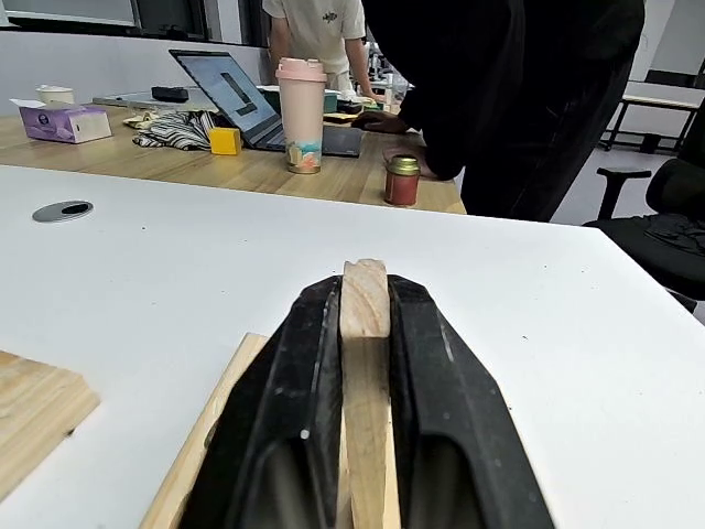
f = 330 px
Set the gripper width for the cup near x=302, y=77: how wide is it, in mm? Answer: That'd be about 69 mm.
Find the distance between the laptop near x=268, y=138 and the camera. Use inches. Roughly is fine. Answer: Estimated at 31 in.
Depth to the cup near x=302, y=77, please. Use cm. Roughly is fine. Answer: Depth: 55 cm.
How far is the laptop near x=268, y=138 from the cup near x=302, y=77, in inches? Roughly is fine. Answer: About 11 in, straight-line.
